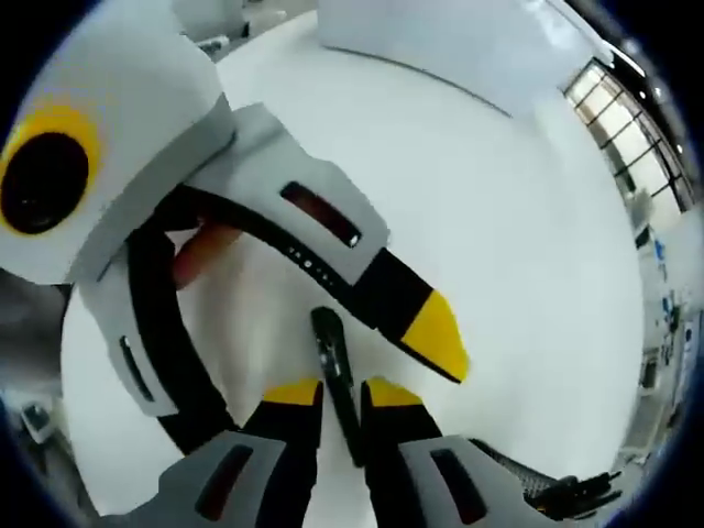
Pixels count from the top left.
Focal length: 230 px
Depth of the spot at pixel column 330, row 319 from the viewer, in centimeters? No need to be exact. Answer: about 12 cm
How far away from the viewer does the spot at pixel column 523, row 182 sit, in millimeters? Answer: about 194 mm
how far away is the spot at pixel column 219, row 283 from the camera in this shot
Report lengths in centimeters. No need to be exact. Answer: about 13 cm
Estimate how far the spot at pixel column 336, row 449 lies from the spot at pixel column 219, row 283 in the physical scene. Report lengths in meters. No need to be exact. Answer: about 0.13 m
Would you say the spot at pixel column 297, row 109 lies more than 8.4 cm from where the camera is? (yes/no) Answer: yes
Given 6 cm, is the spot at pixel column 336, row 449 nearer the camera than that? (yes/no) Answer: no
